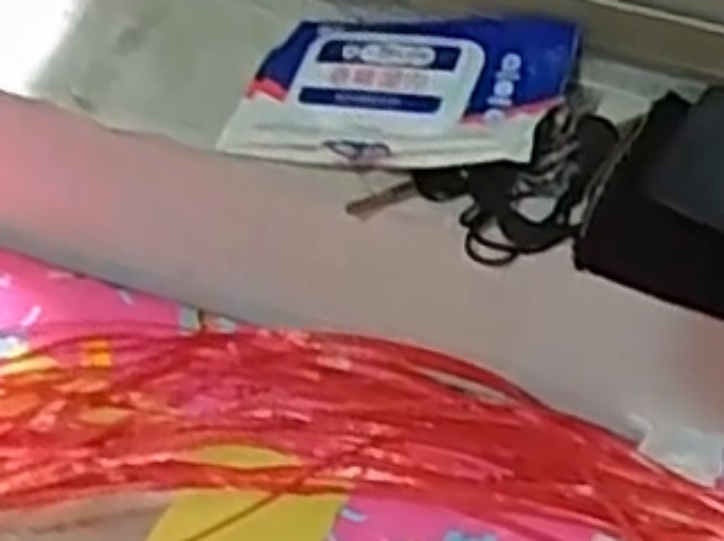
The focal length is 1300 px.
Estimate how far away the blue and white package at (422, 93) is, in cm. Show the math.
Edges: (241, 98), (569, 91)
Physical size ≈ 16.9 cm
Size in pixels = √((569 - 241)² + (98 - 91)²) = 328 px
Distance from the camera = focal length · physical size / size in pixels = 1300 · 16.9 / 328 = 67.0 cm
